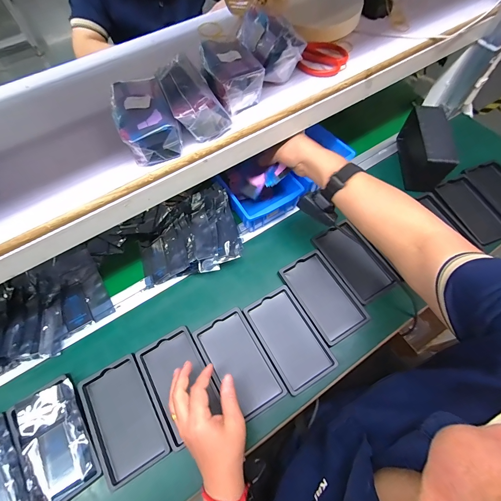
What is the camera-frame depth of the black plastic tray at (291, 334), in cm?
47.3
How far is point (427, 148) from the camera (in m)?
0.561
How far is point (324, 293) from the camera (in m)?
0.498
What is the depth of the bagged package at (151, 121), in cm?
34.9
